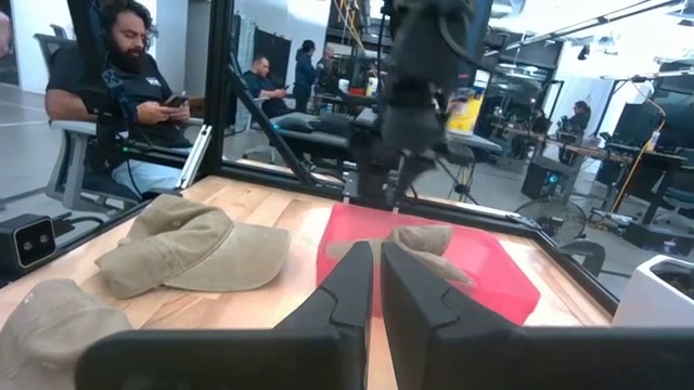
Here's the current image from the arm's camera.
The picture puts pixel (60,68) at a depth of 1360 millimetres.
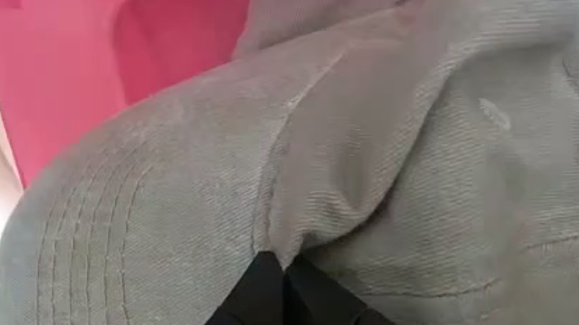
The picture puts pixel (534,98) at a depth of 122 millimetres.
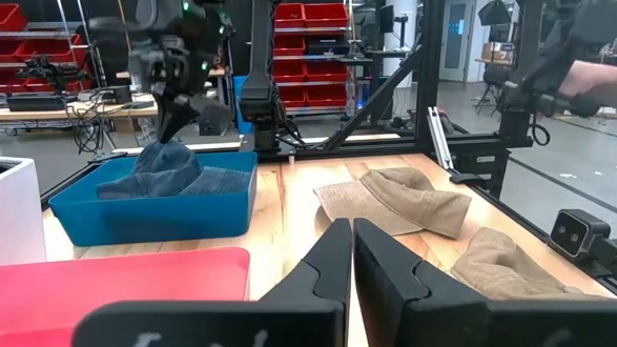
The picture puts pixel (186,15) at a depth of 435 millimetres.
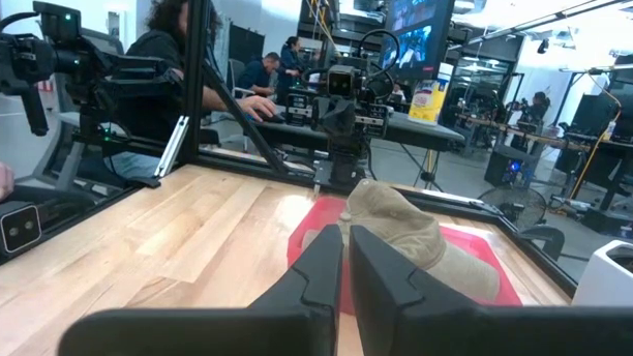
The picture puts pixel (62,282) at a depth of 344 millimetres.
